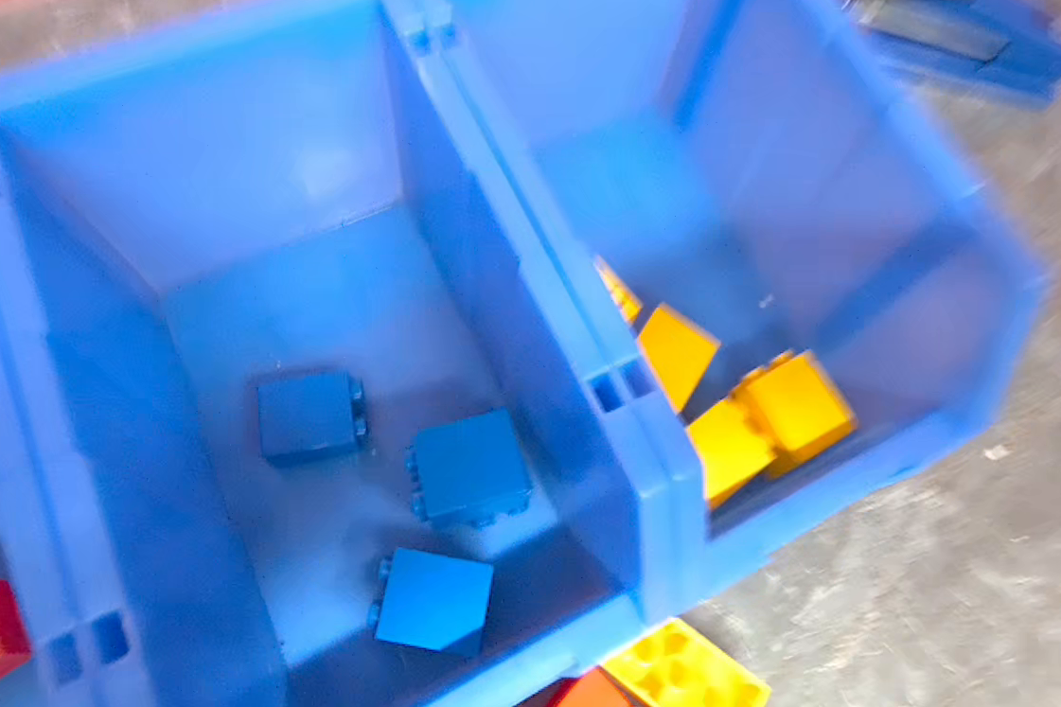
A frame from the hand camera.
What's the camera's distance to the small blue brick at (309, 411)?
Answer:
Around 27.4 centimeters.
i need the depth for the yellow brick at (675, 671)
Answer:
Around 25.4 centimeters.
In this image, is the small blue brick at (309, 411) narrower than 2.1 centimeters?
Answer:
Nope.
